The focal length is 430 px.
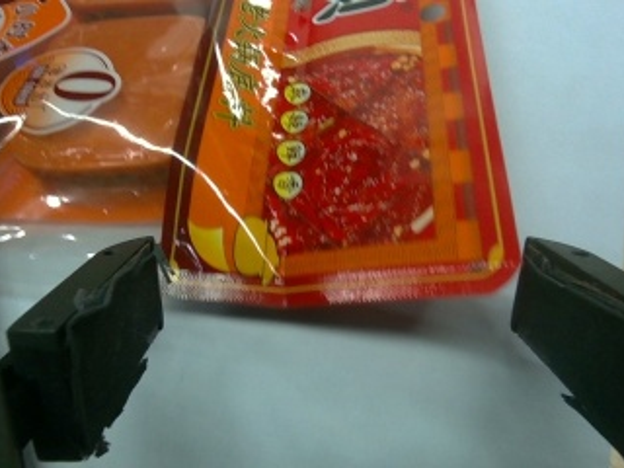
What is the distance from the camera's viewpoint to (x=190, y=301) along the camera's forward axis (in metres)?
0.12

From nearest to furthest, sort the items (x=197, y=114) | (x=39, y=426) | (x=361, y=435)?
1. (x=39, y=426)
2. (x=361, y=435)
3. (x=197, y=114)

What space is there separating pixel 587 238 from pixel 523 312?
0.168ft

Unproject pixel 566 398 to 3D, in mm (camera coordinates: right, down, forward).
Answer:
(61, 40, 103)

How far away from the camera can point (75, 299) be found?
0.220 feet

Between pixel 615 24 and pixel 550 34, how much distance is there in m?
0.02

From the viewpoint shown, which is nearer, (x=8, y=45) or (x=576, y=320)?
(x=576, y=320)

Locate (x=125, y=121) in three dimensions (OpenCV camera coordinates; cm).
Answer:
(-5.6, -3.4, 12.5)

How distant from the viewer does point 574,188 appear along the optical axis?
0.421 feet

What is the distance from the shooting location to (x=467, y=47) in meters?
0.13

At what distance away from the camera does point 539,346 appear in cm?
8.4

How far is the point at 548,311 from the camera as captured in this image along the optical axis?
0.262 ft

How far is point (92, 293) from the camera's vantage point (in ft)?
0.23

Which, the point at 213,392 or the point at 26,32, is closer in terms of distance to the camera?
the point at 213,392

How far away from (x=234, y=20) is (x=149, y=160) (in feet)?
0.20

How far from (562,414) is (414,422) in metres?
0.04

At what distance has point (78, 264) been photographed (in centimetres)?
12.6
